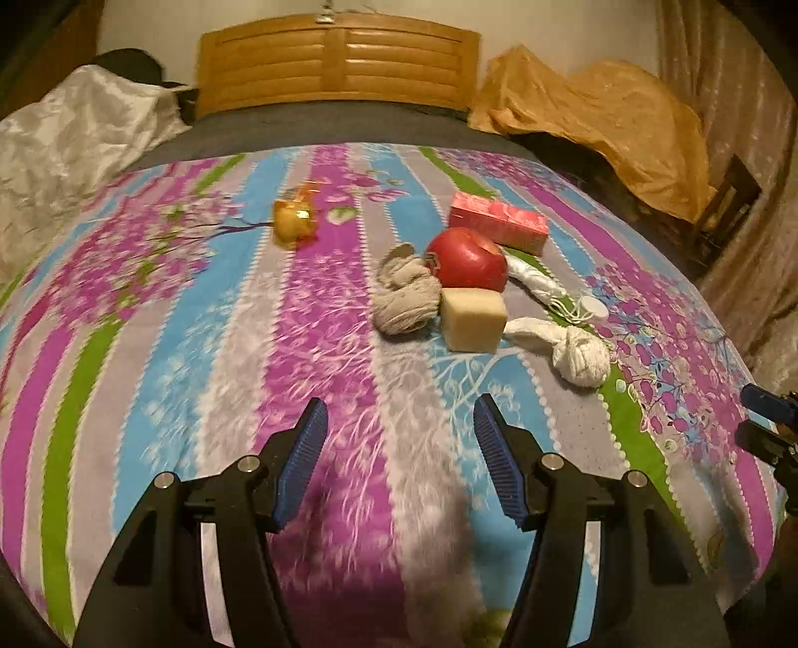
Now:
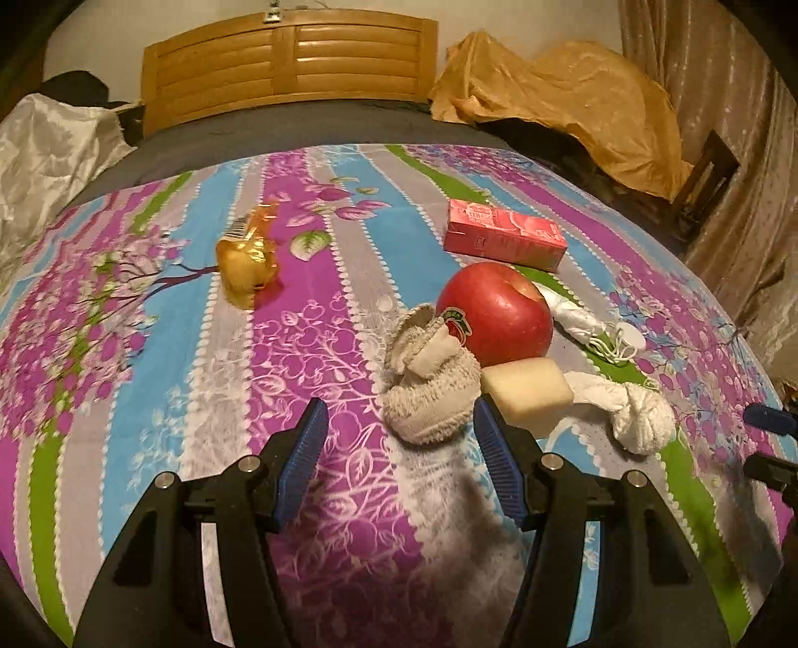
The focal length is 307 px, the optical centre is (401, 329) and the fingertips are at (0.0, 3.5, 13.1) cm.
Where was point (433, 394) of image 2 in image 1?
[402, 293]
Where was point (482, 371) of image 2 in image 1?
[442, 289]
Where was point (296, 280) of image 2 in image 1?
[328, 236]
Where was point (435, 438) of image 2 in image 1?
[401, 326]
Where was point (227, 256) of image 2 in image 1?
[280, 211]
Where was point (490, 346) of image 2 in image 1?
[452, 277]
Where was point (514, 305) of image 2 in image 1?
[475, 253]
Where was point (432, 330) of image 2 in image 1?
[409, 259]
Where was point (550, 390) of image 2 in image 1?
[488, 306]
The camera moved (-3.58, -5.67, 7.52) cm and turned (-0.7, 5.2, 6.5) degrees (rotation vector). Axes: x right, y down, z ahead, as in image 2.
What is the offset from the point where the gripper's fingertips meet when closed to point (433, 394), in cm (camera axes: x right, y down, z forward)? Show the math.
In image 1: (402, 293)
Lens distortion: small
Without the rotation = (402, 293) rotated by (0.7, -5.2, -6.5) degrees = (370, 291)
Parallax in y = 291 - 394 = -103 px
Pixels from centre = 291 - 329 = -38 px
Depth = (focal length * move down - pixels from centre * move ahead) / parallax = (307 * (-5.67) - (-38) * 7.52) / (-103) = (-1740.69 - (-285.76)) / (-103) = -1454.93 / (-103) = 14.1 cm
Right of the camera = (x - centre x) * depth / focal length = (433 - 401) * 14.1 / 307 = 1.5 cm
Down from the camera = (y - centre y) * depth / focal length = (394 - 329) * 14.1 / 307 = 3.0 cm
Offset = (right, down, depth) - fingertips = (1.5, 3.0, 14.1) - (0.0, 3.5, 13.1) = (1.5, -0.5, 1.0) cm
If I closed now, would that point be between the fingertips? maybe
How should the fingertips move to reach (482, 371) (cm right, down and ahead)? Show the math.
In image 1: (442, 289)
Lens distortion: small
Without the rotation = (442, 289) rotated by (0.7, -5.2, -6.5) degrees = (409, 283)
Parallax in y = 283 - 371 = -88 px
Pixels from centre = 283 - 329 = -46 px
Depth = (focal length * move down - pixels from centre * move ahead) / parallax = (307 * (-5.67) - (-46) * 7.52) / (-88) = (-1740.69 - (-345.92)) / (-88) = -1394.77 / (-88) = 15.8 cm
Right of the camera = (x - centre x) * depth / focal length = (482 - 401) * 15.8 / 307 = 4.2 cm
Down from the camera = (y - centre y) * depth / focal length = (371 - 329) * 15.8 / 307 = 2.2 cm
Offset = (right, down, depth) - fingertips = (4.2, 2.2, 15.8) - (0.0, 3.5, 13.1) = (4.2, -1.3, 2.7) cm
If I closed now, would that point be between the fingertips? no
